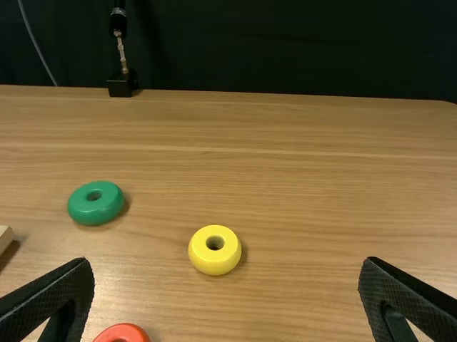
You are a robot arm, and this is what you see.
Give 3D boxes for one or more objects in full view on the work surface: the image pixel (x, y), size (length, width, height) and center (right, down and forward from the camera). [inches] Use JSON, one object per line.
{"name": "yellow ring", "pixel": [213, 250], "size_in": [1.8, 1.7, 0.9], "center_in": [-0.5, 3.0, 10.1]}

